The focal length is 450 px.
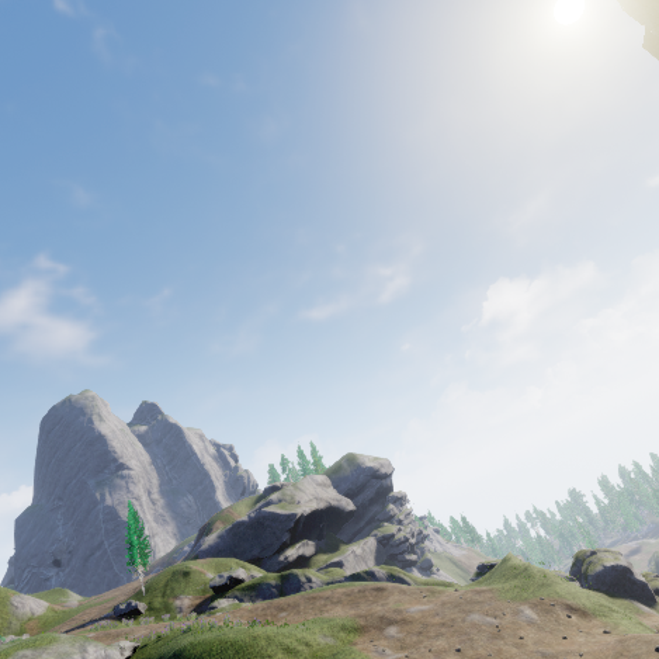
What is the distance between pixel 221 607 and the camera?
41.7 metres

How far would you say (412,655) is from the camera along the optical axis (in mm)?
24883

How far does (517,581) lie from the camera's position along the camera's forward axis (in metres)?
29.9

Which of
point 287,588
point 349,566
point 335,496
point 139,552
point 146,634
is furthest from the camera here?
point 335,496

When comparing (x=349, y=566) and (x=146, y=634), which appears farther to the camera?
(x=349, y=566)

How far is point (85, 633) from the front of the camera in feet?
154

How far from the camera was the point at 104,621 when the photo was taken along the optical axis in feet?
168

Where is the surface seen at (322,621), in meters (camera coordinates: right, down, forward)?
(-0.32, 19.19, 32.40)

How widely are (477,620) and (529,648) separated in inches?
175

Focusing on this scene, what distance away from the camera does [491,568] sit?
123 ft

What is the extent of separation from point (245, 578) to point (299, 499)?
23.4 m

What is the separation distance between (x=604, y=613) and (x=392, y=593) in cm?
1466

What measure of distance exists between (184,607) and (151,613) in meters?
3.87

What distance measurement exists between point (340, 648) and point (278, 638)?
3.72 metres

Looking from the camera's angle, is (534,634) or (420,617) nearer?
(534,634)

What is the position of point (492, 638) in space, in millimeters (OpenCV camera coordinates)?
(8358, 15382, 24260)

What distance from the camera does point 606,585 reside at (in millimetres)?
45097

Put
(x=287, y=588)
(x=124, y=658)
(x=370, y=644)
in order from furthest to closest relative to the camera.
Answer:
(x=287, y=588) → (x=124, y=658) → (x=370, y=644)

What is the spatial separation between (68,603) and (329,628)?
64.6 meters

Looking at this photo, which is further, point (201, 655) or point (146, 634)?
point (146, 634)

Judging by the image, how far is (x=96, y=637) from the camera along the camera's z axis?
43.4m

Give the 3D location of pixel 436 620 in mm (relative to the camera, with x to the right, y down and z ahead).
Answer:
(6473, 16969, 28489)

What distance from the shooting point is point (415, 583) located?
47.3m
